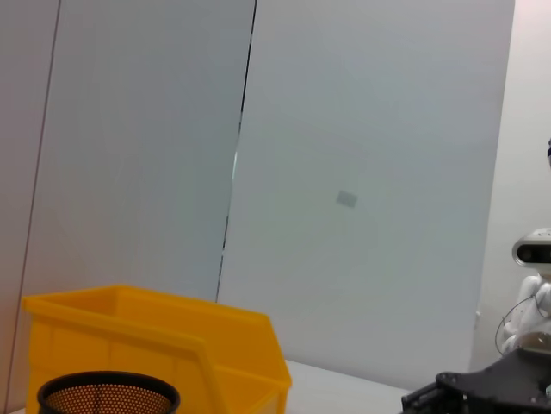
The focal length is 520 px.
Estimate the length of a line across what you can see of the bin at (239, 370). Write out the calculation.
True size ≈ 23.0 cm
Edge pixels: (29, 349), (280, 349)
Size in pixels = 280 − 29 = 251 px
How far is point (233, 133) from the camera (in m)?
0.865
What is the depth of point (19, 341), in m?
0.515
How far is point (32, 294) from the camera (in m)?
0.523
